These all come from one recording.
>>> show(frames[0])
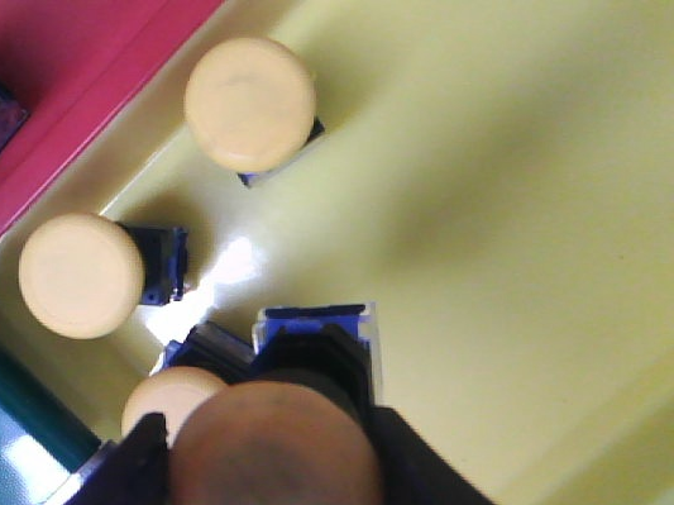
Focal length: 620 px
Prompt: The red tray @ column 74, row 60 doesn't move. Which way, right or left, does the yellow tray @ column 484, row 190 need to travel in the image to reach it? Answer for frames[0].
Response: Left.

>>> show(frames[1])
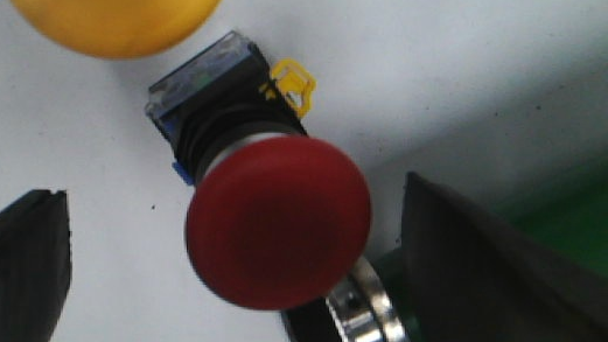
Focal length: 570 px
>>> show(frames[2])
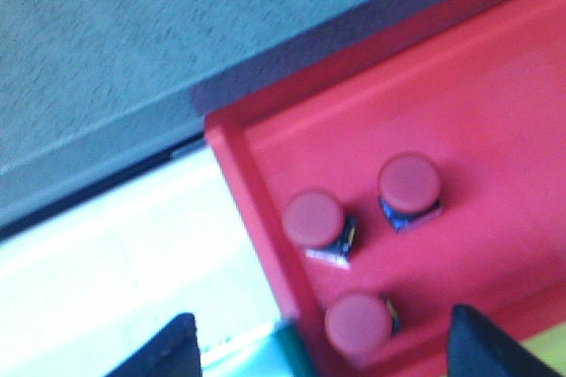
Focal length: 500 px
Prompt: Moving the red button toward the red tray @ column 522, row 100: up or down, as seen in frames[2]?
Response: Up.

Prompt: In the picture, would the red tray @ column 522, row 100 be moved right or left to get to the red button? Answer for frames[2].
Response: Left.

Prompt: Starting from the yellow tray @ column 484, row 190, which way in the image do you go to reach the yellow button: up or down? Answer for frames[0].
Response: Up.

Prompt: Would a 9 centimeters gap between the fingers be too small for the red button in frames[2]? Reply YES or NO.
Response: NO.

